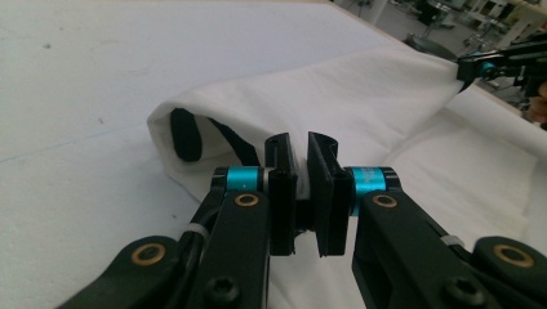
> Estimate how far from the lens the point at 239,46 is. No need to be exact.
13 inches
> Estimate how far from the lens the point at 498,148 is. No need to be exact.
13 inches
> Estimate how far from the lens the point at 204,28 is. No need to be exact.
13 inches
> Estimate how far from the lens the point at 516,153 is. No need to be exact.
13 inches
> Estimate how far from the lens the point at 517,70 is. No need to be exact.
11 inches
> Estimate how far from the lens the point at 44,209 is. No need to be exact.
5 inches
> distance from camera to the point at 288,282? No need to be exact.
6 inches
